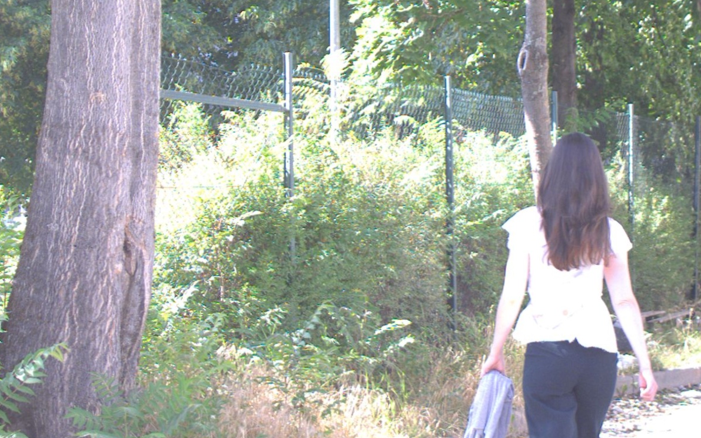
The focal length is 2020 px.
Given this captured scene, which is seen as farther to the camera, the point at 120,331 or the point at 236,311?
the point at 236,311

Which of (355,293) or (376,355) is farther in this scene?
(355,293)

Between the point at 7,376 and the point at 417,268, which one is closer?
the point at 7,376

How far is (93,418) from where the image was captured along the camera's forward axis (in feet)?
26.5

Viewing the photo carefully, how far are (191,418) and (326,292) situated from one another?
329 cm

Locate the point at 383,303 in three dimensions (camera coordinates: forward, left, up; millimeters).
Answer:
(11682, -189, -485)

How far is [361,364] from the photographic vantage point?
10.6 meters

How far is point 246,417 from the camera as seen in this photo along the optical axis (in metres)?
8.78

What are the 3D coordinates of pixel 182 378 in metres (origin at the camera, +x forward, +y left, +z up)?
(9.28, 0.77, -0.73)

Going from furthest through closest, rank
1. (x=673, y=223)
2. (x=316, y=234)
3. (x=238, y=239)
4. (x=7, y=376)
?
1. (x=673, y=223)
2. (x=316, y=234)
3. (x=238, y=239)
4. (x=7, y=376)

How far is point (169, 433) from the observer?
27.4 ft

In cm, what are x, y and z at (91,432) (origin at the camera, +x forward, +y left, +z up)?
(791, 102, -84)

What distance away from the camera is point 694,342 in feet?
52.0

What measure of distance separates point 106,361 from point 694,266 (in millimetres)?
12991

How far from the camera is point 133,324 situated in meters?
8.28

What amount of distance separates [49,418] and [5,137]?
15.4 m

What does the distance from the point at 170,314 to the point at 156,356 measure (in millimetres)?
348

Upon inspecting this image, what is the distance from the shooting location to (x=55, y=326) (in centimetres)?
816

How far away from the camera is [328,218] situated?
1141 cm

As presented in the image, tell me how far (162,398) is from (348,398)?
262 cm

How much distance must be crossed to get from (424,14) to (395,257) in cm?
547

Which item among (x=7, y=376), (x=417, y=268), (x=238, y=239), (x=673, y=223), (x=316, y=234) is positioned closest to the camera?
(x=7, y=376)

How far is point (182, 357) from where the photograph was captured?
9195 millimetres
